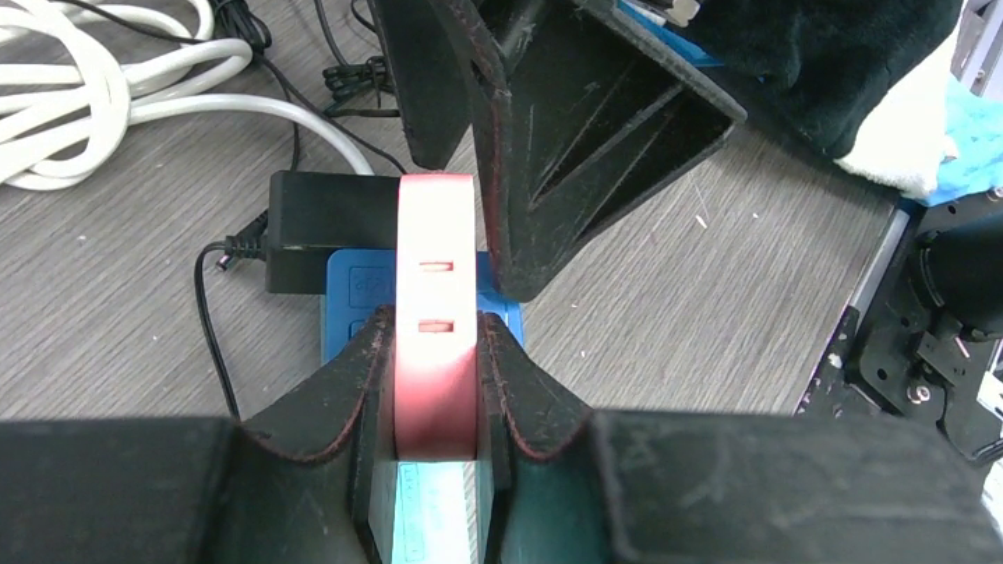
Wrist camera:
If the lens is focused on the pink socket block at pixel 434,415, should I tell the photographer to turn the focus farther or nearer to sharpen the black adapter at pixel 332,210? farther
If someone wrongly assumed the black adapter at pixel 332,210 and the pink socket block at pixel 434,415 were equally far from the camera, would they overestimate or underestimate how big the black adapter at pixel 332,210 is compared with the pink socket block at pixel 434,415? underestimate
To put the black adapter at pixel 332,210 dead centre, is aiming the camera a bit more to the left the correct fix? yes
